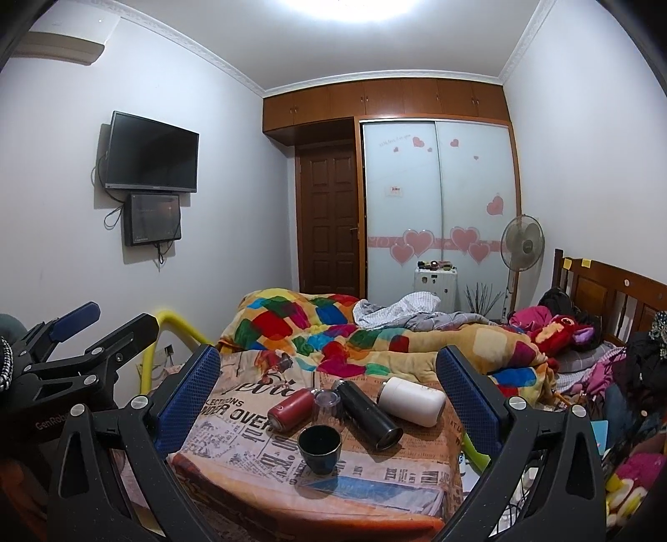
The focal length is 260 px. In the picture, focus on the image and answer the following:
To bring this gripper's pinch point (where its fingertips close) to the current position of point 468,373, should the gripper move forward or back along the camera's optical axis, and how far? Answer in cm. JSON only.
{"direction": "back", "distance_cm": 3.7}

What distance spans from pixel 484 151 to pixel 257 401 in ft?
8.214

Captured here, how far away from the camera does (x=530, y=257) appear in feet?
4.753

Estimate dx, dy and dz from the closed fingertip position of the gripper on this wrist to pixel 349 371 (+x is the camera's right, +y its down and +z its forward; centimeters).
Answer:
(8.1, 29.0, 71.2)

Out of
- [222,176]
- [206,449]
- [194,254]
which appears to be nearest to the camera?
[206,449]

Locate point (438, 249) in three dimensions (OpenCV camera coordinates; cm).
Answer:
(101.0, -23.9, 215.0)

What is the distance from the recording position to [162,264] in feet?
4.503

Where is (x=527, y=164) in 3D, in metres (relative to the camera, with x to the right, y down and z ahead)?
(1.723, -0.944, 1.534)

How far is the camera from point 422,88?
1841mm

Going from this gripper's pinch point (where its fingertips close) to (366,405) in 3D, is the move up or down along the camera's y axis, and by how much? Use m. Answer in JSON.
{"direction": "down", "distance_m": 0.225}

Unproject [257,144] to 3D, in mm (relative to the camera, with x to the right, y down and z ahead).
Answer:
(-695, -1340, 2328)

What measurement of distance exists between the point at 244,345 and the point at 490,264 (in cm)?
211.6

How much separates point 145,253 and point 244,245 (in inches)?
43.07

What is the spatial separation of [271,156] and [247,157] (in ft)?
1.609

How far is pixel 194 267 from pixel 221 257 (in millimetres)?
327

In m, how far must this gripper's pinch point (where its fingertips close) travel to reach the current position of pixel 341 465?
0.402

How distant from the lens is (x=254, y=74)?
6.103ft

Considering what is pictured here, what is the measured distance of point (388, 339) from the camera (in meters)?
0.992

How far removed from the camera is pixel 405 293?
7.592 feet

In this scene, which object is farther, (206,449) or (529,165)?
(529,165)

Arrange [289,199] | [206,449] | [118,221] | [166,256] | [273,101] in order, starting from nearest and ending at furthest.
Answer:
1. [206,449]
2. [118,221]
3. [166,256]
4. [273,101]
5. [289,199]

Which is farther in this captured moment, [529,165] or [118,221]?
[529,165]

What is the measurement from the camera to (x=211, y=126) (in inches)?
64.72

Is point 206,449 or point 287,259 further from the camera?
point 287,259

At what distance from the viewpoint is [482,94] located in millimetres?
1667

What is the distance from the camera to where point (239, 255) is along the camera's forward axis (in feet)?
7.234

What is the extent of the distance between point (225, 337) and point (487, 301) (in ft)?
7.103
